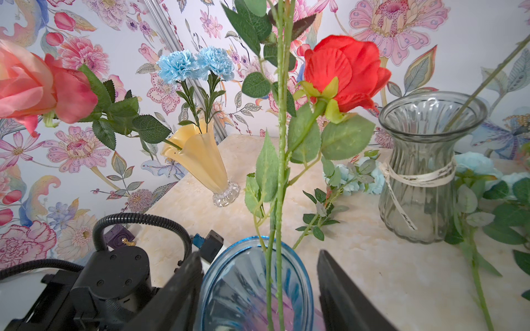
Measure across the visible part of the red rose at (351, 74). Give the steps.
Physical size: about 7.6 cm
Endpoints: (304, 74), (391, 74)
Apparent size = 391 - 304 = 87 px
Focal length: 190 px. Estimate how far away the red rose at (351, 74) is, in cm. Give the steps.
Distance = focal length * physical size / apparent size = 190 * 7.6 / 87 = 16.6 cm
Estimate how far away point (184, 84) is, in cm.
34.7
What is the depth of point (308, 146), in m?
0.172
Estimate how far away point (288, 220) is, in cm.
45.0
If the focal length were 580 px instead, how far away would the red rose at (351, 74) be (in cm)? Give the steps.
Distance = focal length * physical size / apparent size = 580 * 7.6 / 87 = 50.7 cm
